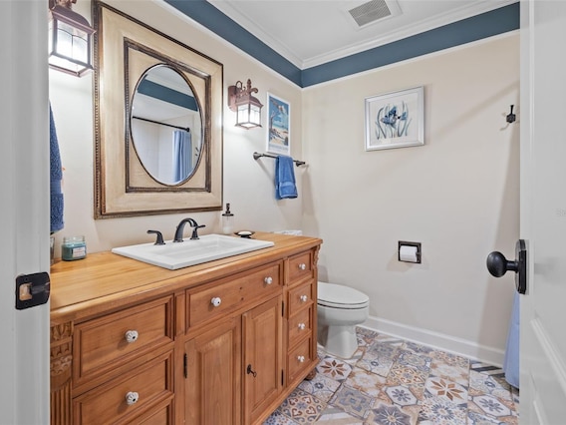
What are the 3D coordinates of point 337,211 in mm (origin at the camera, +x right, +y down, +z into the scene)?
(508, -14, 2692)

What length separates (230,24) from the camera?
6.61ft

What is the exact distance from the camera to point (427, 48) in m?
2.25

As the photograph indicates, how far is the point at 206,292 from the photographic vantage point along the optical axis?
109 cm

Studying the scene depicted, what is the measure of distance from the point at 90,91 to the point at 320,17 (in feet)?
5.56

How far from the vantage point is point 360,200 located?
2.57 metres

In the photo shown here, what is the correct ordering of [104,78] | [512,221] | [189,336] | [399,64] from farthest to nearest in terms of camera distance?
[399,64]
[512,221]
[104,78]
[189,336]

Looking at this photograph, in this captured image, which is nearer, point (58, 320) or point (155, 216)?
point (58, 320)

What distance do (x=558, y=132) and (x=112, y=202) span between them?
5.12 feet

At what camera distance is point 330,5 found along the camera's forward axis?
2.00 m

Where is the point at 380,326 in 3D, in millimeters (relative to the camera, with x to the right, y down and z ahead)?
(841, 992, 2497)

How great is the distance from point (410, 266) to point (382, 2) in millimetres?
1958

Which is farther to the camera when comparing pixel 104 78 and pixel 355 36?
pixel 355 36

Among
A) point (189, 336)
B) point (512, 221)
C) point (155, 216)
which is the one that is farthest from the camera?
point (512, 221)

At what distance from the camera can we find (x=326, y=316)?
2.07 metres

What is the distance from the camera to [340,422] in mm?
1522

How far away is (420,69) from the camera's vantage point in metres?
2.28

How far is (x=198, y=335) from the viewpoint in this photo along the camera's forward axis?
1.07 meters

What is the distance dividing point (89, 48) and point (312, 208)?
2.11 m

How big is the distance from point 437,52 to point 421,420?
8.11ft

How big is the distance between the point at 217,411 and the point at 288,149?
2.06m

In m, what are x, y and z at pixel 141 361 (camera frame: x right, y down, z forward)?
(-0.45, 0.47, 0.88)

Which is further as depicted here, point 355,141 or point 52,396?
point 355,141
